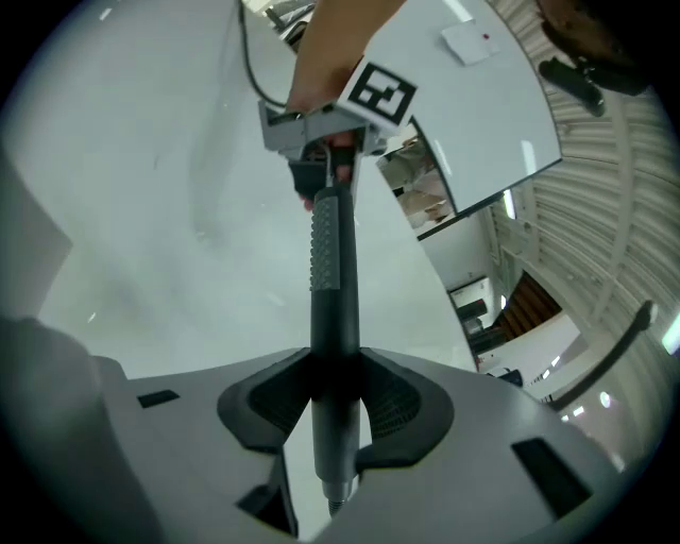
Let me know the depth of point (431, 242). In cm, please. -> It's roughly 407.2cm from the lens.
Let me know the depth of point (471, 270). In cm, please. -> It's roughly 410.4cm from the lens.
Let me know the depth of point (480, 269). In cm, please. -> It's roughly 398.3cm from the lens.
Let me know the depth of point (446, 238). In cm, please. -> It's roughly 390.0cm from the lens.
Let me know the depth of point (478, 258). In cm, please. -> It's roughly 386.5cm from the lens.
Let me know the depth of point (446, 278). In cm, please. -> It's roughly 444.4cm from the lens.
